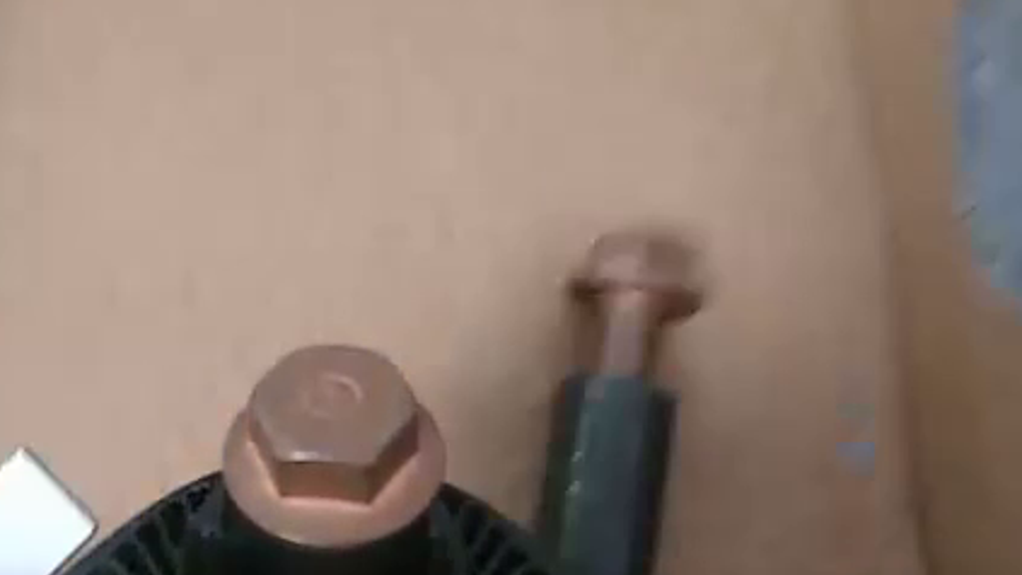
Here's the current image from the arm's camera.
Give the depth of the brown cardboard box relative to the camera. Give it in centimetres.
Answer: 20.2
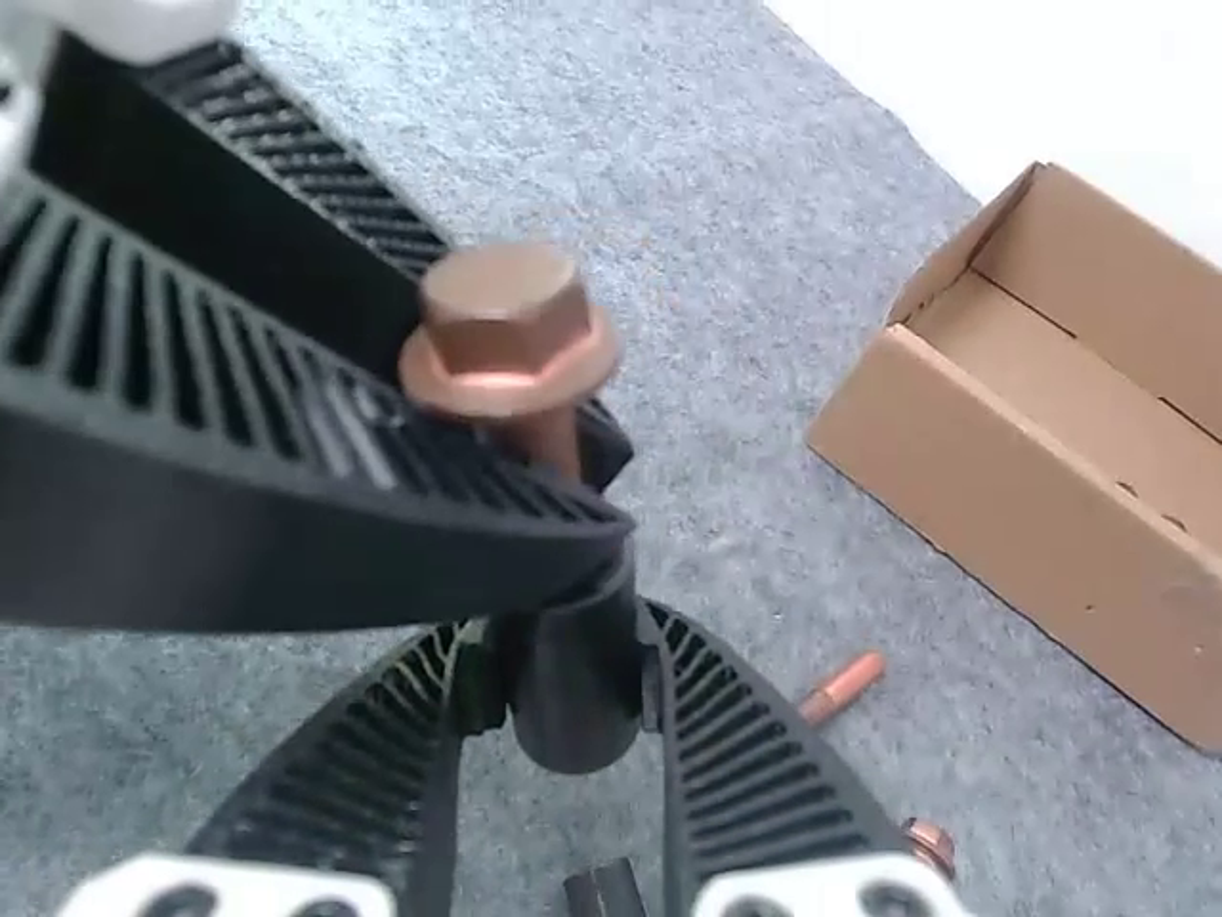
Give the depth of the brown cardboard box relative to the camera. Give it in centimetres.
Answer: 42.8
